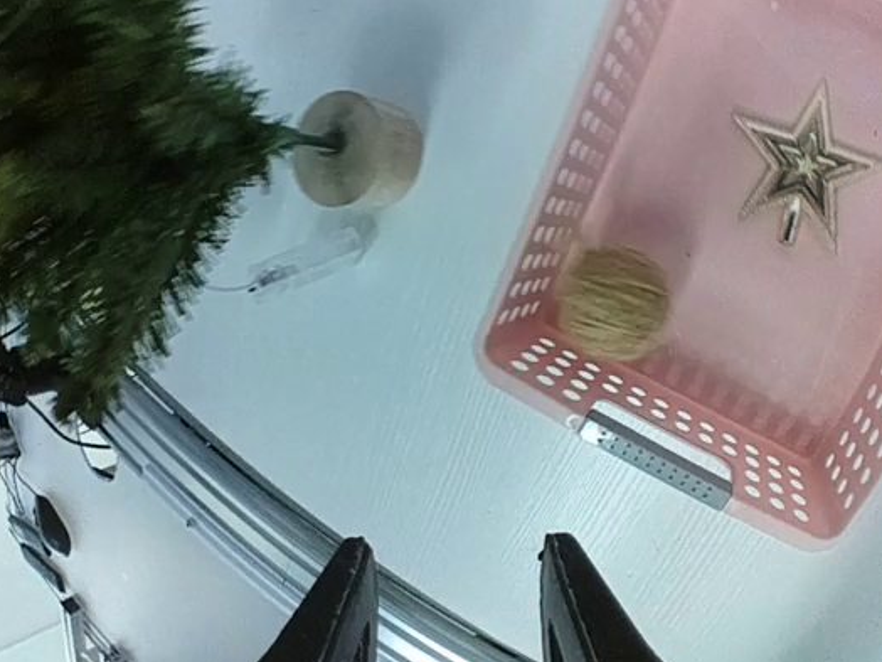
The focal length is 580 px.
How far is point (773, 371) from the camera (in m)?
0.292
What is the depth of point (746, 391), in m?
0.300
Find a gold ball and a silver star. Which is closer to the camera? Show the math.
Gold ball: at (615, 292), depth ≈ 30.5 cm
Silver star: at (808, 165), depth ≈ 27.6 cm
Depths: 27.6 < 30.5
Answer: silver star
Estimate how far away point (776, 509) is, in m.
0.231
